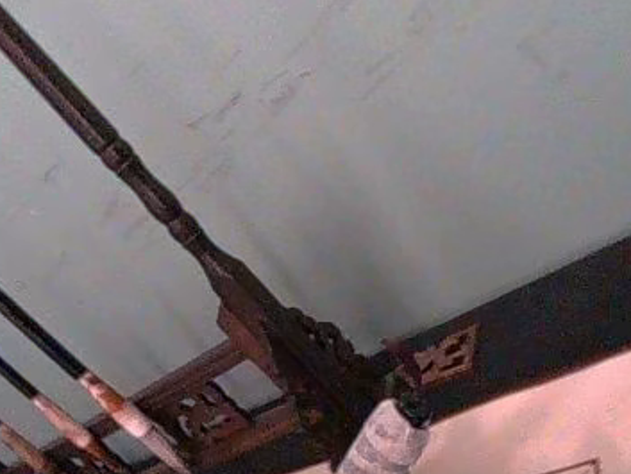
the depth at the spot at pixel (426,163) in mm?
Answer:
383
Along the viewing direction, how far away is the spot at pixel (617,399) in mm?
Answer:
286
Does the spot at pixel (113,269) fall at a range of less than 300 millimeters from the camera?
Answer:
no
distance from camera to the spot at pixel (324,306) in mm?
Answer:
450
